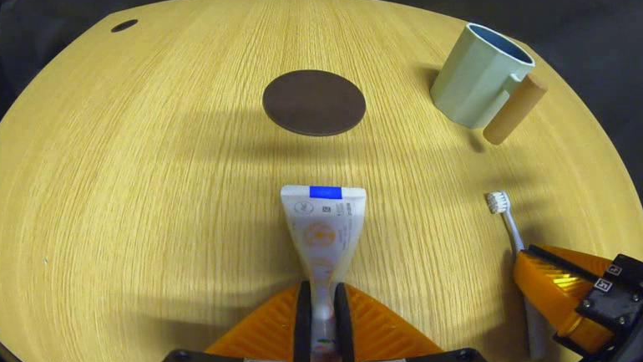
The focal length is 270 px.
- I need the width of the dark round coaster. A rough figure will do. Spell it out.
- ninety-seven millimetres
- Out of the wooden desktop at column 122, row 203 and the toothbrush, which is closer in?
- the wooden desktop
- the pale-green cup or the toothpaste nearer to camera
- the toothpaste
